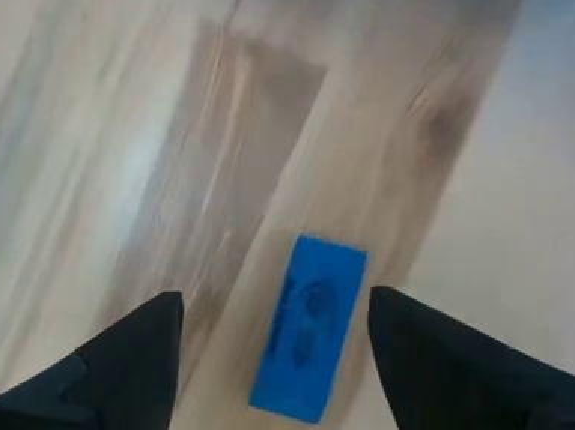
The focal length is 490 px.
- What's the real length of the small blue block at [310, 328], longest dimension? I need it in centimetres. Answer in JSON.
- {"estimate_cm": 5.0}
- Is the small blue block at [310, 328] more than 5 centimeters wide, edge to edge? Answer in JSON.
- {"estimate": false}
